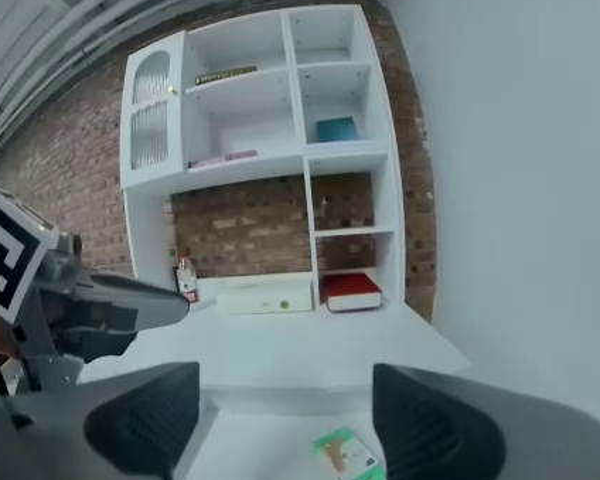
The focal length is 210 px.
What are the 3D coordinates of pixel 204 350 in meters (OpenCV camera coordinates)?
(-0.237, 0.275, 0.459)

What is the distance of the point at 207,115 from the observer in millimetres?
833

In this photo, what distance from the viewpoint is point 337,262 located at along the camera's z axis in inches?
38.51

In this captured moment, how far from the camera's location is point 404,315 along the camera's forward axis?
1.915 feet

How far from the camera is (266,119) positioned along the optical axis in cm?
88.0

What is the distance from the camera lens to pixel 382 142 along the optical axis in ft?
2.105

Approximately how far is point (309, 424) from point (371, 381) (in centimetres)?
17.1

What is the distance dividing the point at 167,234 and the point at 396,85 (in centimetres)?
139.4

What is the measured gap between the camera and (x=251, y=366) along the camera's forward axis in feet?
1.310

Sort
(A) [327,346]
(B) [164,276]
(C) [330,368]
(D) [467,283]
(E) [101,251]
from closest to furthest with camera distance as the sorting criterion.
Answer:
(C) [330,368] < (A) [327,346] < (D) [467,283] < (B) [164,276] < (E) [101,251]

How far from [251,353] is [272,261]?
568mm

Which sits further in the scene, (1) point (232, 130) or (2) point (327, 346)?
(1) point (232, 130)

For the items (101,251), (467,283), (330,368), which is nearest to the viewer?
(330,368)

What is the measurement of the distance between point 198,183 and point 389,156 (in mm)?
730

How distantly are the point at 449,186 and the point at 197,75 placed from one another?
3.844 feet

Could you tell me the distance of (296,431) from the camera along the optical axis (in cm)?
33.7

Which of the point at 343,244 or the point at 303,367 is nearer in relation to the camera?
the point at 303,367

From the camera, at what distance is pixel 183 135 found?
65.1 centimetres

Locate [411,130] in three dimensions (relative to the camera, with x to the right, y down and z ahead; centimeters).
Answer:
(53.5, -52.6, 92.8)

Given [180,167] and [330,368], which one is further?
[180,167]

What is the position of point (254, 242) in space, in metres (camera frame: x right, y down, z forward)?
(-0.216, 0.012, 0.988)

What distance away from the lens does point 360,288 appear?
68.7cm
